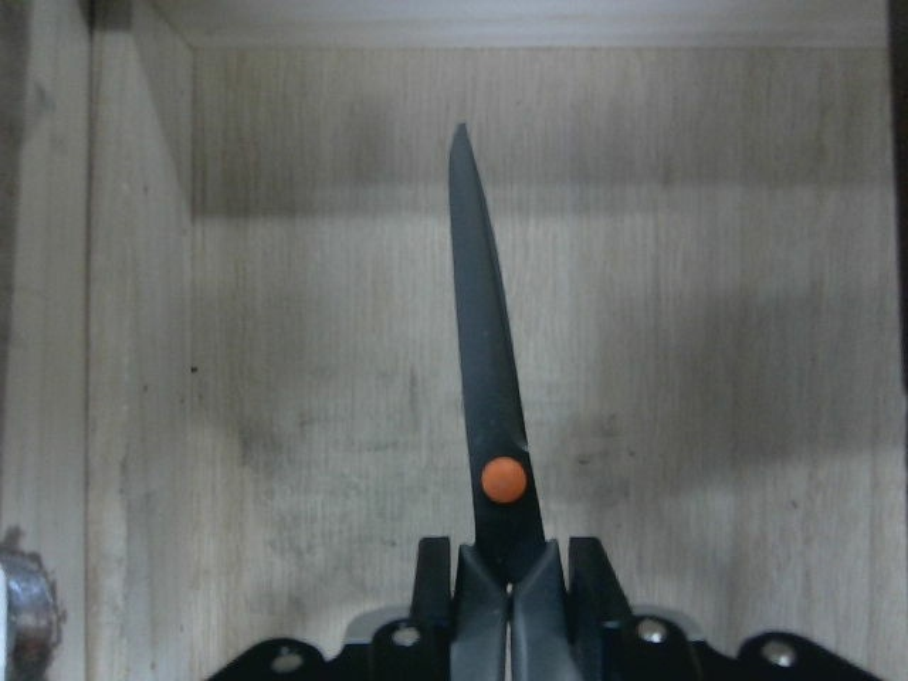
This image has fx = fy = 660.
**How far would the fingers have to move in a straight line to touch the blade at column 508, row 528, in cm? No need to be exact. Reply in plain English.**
Estimated at 2 cm.

